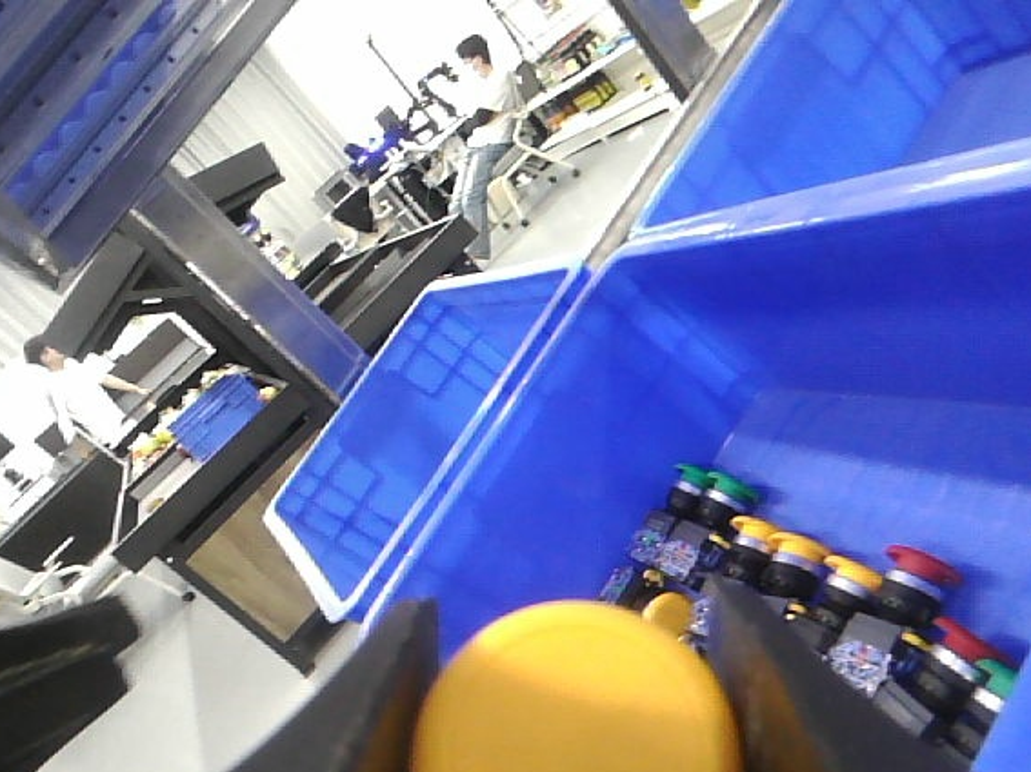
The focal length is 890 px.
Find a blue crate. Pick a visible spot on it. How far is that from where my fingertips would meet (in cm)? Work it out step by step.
Where the fingertips would meet: pixel (579, 660), depth ≈ 11.7 cm
Blue crate: pixel (366, 489), depth ≈ 101.2 cm
Forward = object depth - fingertip depth = 101.2 - 11.7 = 89.5 cm
Right of the fingertips ≈ -21.7 cm
Down from the fingertips ≈ 5.2 cm
Total distance = √(forward² + right² + down²) = √(89.5² + (-21.7)² + 5.2²) = 92.2 cm
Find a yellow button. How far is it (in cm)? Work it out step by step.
Pixel: (575, 745)
Opposite edges: (415, 736), (737, 736)
Apparent size = 737 - 415 = 322 px
Real size ≈ 3.5 cm
Distance = focal length · real size / apparent size = 890 · 3.5 / 322 = 9.7 cm
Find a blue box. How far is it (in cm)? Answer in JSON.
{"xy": [850, 89], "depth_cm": 69.0}
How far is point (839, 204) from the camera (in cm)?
43.2
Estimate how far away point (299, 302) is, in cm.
101.0
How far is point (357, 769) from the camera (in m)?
0.077
